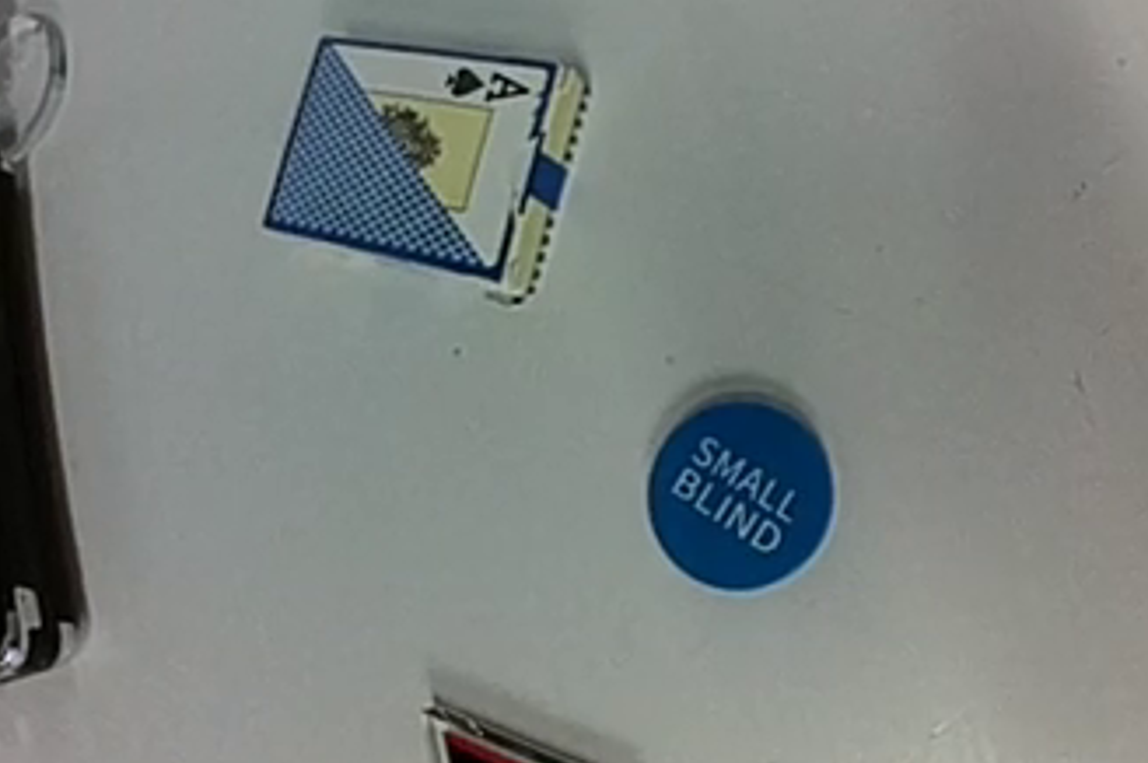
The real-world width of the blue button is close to 2.0 in.
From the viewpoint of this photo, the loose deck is 13.8 in away.
